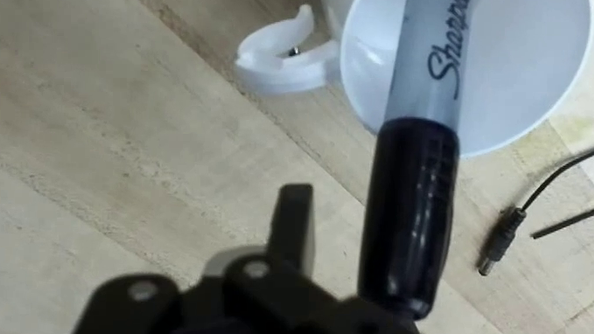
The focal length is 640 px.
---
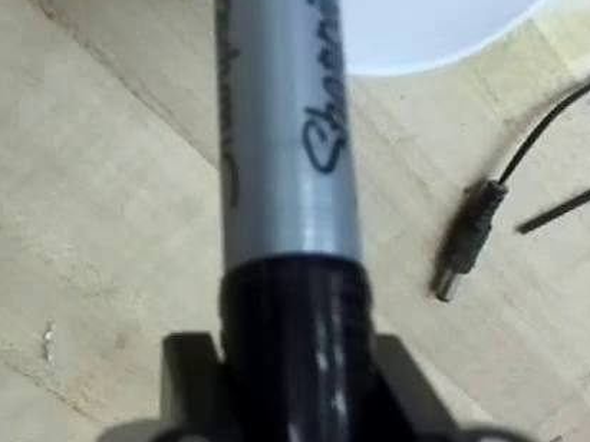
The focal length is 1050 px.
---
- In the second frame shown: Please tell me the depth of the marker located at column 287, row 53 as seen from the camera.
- 16.8 centimeters
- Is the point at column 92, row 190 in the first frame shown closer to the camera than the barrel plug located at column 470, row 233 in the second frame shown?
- Yes
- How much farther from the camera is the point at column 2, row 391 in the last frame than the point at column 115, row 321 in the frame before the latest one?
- 22.3 centimeters
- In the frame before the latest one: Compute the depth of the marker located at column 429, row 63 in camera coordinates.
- 17.5 centimeters
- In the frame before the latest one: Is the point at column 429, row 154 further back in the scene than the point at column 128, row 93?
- No
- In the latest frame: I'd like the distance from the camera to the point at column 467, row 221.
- 34.9 centimeters
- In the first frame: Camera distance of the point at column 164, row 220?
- 29.6 centimeters
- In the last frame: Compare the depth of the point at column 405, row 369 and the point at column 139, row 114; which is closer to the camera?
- The point at column 405, row 369
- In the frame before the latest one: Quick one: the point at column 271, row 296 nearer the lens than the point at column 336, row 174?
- Yes
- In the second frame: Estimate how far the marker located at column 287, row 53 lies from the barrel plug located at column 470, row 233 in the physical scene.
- 19.0 centimeters
